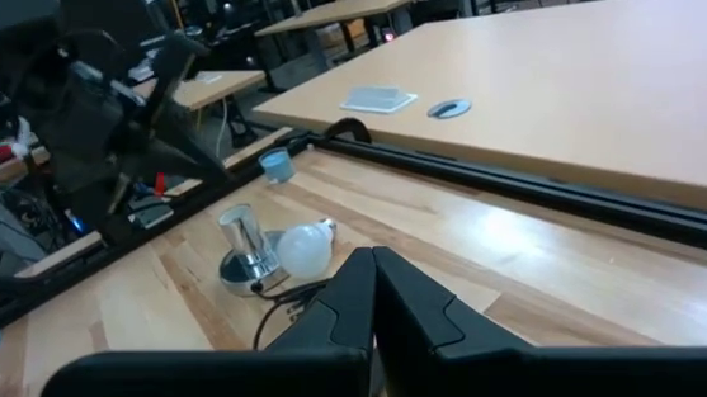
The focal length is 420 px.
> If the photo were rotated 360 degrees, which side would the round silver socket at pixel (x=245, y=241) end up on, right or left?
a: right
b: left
b
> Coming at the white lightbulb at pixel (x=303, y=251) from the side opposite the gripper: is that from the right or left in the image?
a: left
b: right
a
